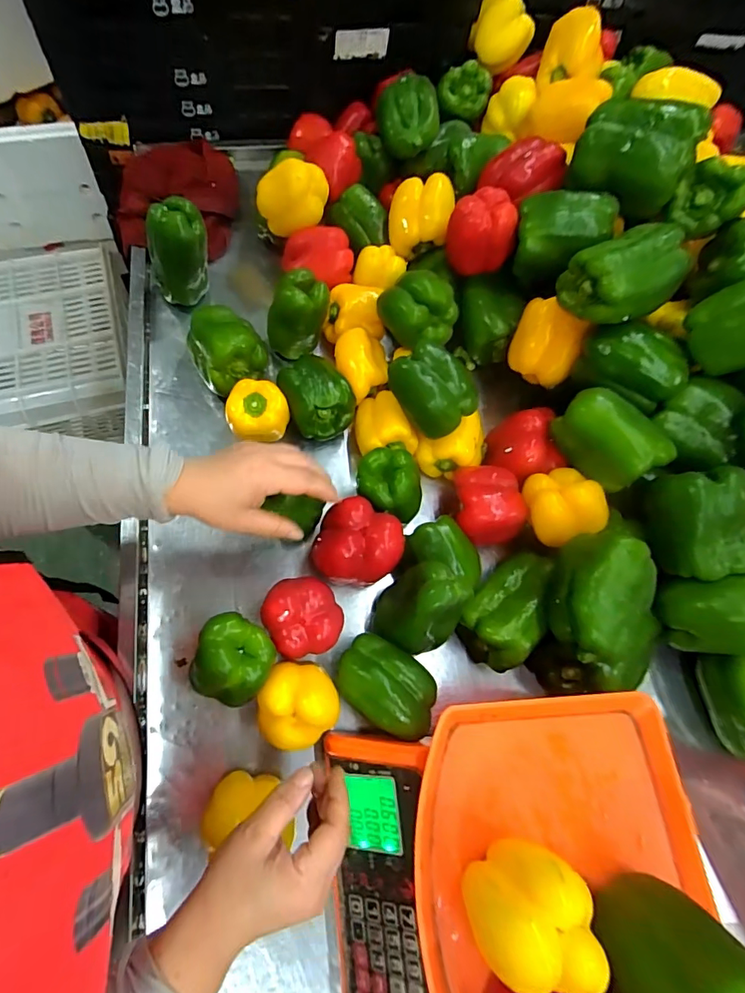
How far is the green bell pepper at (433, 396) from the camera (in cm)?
51.7
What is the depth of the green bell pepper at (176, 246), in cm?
61.3
